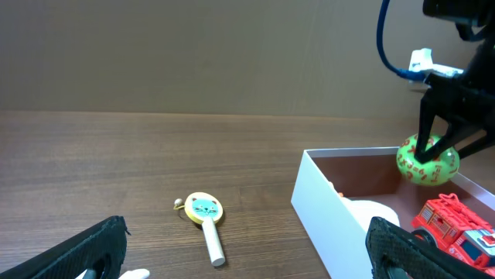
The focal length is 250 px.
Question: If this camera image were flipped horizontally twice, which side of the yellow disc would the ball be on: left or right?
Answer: Right

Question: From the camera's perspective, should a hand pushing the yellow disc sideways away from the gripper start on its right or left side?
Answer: Right

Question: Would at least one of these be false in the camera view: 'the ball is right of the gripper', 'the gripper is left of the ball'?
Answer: No

